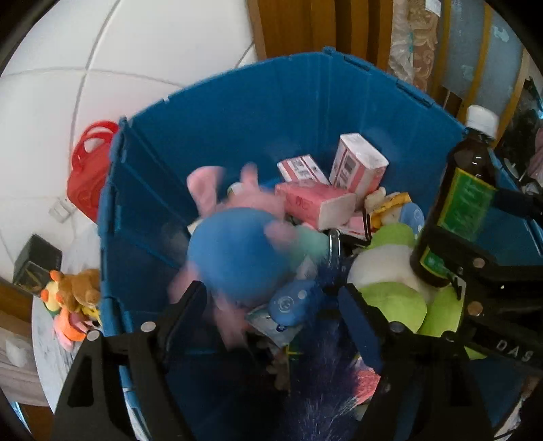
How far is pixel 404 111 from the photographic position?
0.695 feet

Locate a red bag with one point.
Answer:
(88, 170)

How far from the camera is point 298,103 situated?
0.370 meters

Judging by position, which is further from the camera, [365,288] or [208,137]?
[208,137]

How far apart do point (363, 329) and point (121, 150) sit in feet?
0.970

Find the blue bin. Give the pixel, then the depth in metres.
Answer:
(238, 112), 0.339 metres

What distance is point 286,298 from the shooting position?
0.690 feet

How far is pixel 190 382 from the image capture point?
12.6 centimetres

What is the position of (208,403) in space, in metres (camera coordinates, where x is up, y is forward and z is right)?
(-0.149, 0.126, -0.052)

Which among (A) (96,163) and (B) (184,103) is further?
(A) (96,163)

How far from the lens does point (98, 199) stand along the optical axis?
0.388 meters

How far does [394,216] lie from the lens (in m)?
0.266

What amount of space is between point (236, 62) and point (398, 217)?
577mm

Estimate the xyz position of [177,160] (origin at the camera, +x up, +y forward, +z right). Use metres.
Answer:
(0.131, 0.360, -0.178)

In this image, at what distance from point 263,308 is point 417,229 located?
0.763 feet

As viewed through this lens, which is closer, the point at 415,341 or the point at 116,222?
the point at 415,341

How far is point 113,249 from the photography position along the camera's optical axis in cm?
13.2

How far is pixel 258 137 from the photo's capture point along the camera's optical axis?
0.403m

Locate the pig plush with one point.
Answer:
(238, 244)

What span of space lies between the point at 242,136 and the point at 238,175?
0.099 m
